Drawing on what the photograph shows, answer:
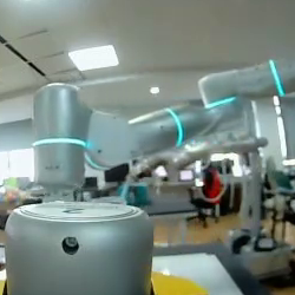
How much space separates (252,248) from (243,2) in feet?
7.928

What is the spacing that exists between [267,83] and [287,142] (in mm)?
5136

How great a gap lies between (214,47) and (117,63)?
1463 millimetres

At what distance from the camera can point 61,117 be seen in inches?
16.40

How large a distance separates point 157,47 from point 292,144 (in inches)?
142.97

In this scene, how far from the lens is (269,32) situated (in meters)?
2.864

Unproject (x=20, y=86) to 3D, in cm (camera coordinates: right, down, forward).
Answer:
(-210.7, -108.8, 379.1)

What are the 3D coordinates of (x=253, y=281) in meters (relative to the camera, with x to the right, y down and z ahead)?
(0.259, 0.287, 0.475)

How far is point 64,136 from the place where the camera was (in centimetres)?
41.2

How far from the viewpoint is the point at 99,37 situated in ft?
9.142

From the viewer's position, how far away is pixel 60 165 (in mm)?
401

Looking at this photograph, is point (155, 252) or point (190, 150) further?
point (190, 150)

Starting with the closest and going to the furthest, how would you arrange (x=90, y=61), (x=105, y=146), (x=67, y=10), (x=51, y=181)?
(x=51, y=181)
(x=105, y=146)
(x=67, y=10)
(x=90, y=61)

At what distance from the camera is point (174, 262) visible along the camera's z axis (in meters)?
0.644

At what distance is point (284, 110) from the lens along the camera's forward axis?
16.501ft

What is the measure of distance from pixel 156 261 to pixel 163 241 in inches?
101.11

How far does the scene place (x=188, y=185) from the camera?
16.133 ft

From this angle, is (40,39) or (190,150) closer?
(190,150)

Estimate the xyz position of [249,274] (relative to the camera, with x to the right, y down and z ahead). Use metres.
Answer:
(0.266, 0.291, 0.516)

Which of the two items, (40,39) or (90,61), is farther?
(90,61)

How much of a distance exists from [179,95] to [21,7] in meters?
3.713

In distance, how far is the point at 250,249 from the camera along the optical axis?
1.903m

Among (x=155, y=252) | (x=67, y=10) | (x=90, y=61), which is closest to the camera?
(x=155, y=252)
